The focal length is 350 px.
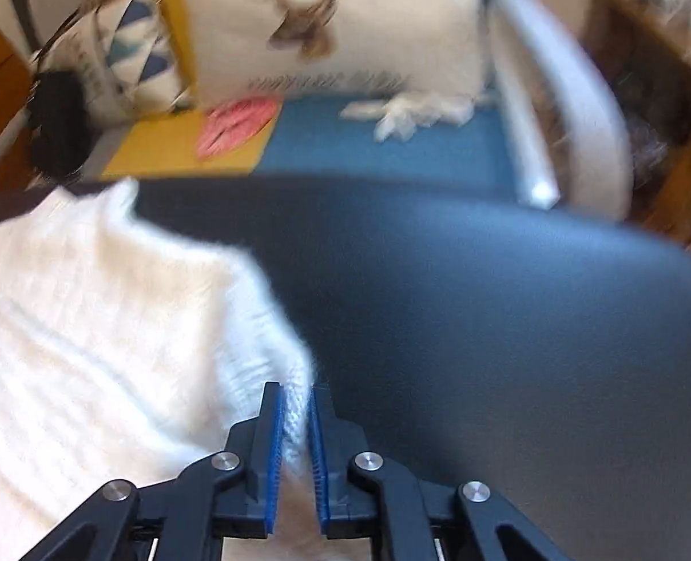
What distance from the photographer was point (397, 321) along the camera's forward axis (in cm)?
17.0

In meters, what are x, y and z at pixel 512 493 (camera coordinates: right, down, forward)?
(0.079, 0.094, 0.125)

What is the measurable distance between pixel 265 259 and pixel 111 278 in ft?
0.327

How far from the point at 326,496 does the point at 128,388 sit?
0.136 metres

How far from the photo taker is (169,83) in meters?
0.542

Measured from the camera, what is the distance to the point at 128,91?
0.526 metres

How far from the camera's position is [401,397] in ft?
0.500

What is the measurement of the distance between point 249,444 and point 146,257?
145 mm

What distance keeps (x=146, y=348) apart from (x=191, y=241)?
0.242 feet

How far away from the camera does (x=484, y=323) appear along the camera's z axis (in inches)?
6.51

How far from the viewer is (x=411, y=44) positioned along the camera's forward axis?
1.442ft

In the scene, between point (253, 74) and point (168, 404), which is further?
point (253, 74)

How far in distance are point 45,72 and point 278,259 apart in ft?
2.355

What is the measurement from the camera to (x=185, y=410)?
14.4 cm

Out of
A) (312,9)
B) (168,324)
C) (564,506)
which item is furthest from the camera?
(312,9)

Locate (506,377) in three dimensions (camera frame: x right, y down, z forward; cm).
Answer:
(7.8, 4.5, 15.2)

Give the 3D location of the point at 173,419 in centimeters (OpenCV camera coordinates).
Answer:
(-8.0, 6.6, 14.2)

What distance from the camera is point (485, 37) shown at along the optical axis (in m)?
0.417

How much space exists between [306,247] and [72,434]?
0.171 m

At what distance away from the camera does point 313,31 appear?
0.439 m

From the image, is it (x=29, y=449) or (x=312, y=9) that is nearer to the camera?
(x=29, y=449)

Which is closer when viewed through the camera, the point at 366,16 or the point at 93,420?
the point at 93,420

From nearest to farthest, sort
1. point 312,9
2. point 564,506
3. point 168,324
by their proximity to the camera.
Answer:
1. point 564,506
2. point 168,324
3. point 312,9
